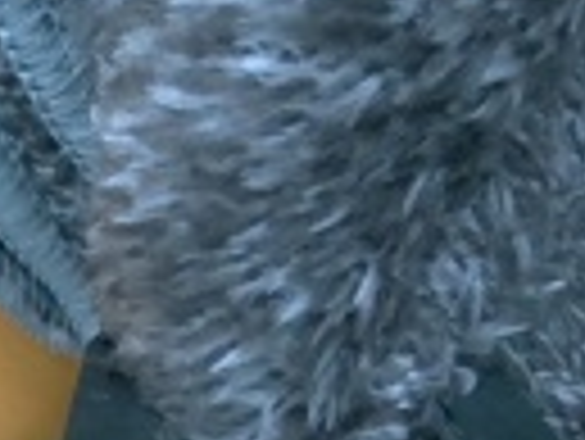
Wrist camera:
- Find the distance between the spot at (206, 265) and the camera. (in millimeters)
- 78 mm
- Find the distance between the fuzzy grey cloth @ (505, 129) and the camera. (in millimeters)
- 87 mm
- Find the distance between the spot at (6, 315) and the camera. (in millimeters)
- 89 mm
- Find the distance between the spot at (374, 405) and the camera. (in millimeters)
- 85 mm
- Find the distance between the spot at (365, 396) and the camera. (in millimeters)
- 85 mm
- Find the distance between the spot at (206, 120) and the camera. (in millimeters)
- 76 mm
